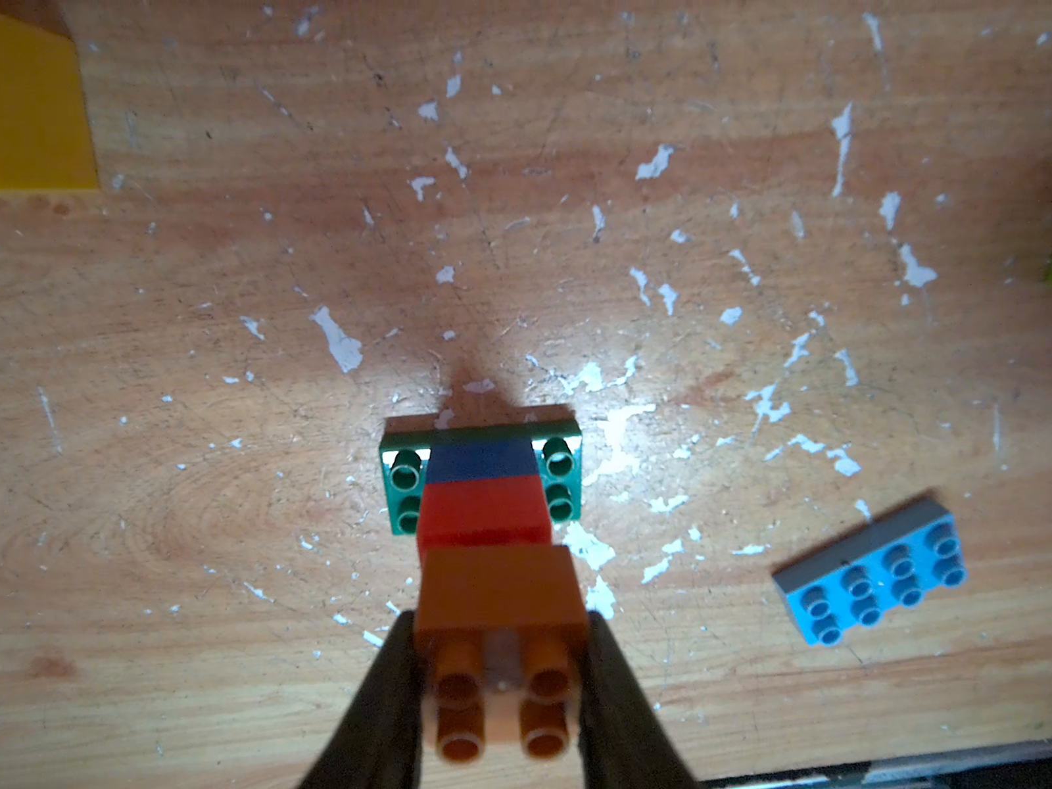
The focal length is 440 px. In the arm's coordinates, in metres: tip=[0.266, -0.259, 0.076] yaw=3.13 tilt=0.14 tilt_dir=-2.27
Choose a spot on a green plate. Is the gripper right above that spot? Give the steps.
Green plate: at (561, 471)
Spot straight below the gripper: (495, 631)
Gap right in the picture ≈ 0.025 m
Gap up in the picture ≈ 0.007 m
Picture right, in the arm's axes = (cos(yaw), sin(yaw)) = (cos(3.13), sin(3.13)) = (-1.000, 0.012)
Picture up, in the arm's axes = (-sin(yaw), cos(yaw)) = (-0.012, -1.000)
Move = gap right × picture right + gap up × picture up = 0.025 × (-1.000, 0.012) + 0.007 × (-0.012, -1.000) = (-0.025, -0.007) m
Target = tip + move = (0.266, -0.259) + (-0.025, -0.007) = (0.241, -0.266) m
Distance to move = √((-0.025)² + (-0.007)²) = 0.026 m
Lined up (within 0.02 m)? 0.026 ≥ 0.02, so no
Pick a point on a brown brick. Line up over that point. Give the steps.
Brown brick: at (498, 587)
Spot straight below the gripper: (495, 631)
Gap right in the picture ≈ 0.000 m
Gap up in the picture ≈ 0.018 m
Picture right, in the arm's axes = (cos(yaw), sin(yaw)) = (cos(3.13), sin(3.13)) = (-1.000, 0.012)
Picture up, in the arm's axes = (-sin(yaw), cos(yaw)) = (-0.012, -1.000)
Move = gap right × picture right + gap up × picture up = 0.000 × (-1.000, 0.012) + 0.018 × (-0.012, -1.000) = (0.000, -0.018) m
Target = tip + move = (0.266, -0.259) + (0.000, -0.018) = (0.266, -0.277) m
Distance to move = √(0.000² + (-0.018)²) = 0.018 m
Already lined up (within 0.02 m)? 0.018 < 0.02, so yes
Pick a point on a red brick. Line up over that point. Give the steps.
Red brick: at (482, 511)
Spot straight below the gripper: (495, 631)
Gap right in the picture ≈ -0.001 m
Gap up in the picture ≈ 0.016 m
Picture right, in the arm's axes = (cos(yaw), sin(yaw)) = (cos(3.13), sin(3.13)) = (-1.000, 0.012)
Picture up, in the arm's axes = (-sin(yaw), cos(yaw)) = (-0.012, -1.000)
Move = gap right × picture right + gap up × picture up = -0.001 × (-1.000, 0.012) + 0.016 × (-0.012, -1.000) = (0.001, -0.016) m
Target = tip + move = (0.266, -0.259) + (0.001, -0.016) = (0.267, -0.275) m
Distance to move = √(0.001² + (-0.016)²) = 0.016 m
Already lined up (within 0.02 m)? 0.016 < 0.02, so yes
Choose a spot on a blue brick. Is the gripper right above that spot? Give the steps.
Blue brick: at (482, 461)
Spot straight below the gripper: (495, 631)
Gap right in the picture ≈ 0.000 m
Gap up in the picture ≈ 0.016 m
Picture right, in the arm's axes = (cos(yaw), sin(yaw)) = (cos(3.13), sin(3.13)) = (-1.000, 0.012)
Picture up, in the arm's axes = (-sin(yaw), cos(yaw)) = (-0.012, -1.000)
Move = gap right × picture right + gap up × picture up = 0.000 × (-1.000, 0.012) + 0.016 × (-0.012, -1.000) = (0.000, -0.016) m
Target = tip + move = (0.266, -0.259) + (0.000, -0.016) = (0.266, -0.275) m
Distance to move = √(0.000² + (-0.016)²) = 0.016 m
Lined up (within 0.02 m)? 0.016 < 0.02, so yes
